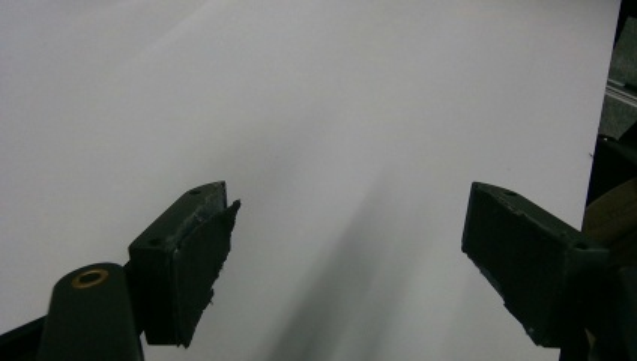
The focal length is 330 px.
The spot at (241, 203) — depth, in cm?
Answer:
17.0 cm
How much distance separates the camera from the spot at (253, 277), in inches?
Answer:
6.1 in
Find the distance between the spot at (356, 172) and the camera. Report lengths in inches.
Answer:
7.3 in
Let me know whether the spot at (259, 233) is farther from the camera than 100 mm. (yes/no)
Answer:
Yes
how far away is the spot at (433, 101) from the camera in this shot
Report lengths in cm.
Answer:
21.3 cm
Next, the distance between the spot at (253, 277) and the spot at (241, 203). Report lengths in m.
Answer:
0.039 m
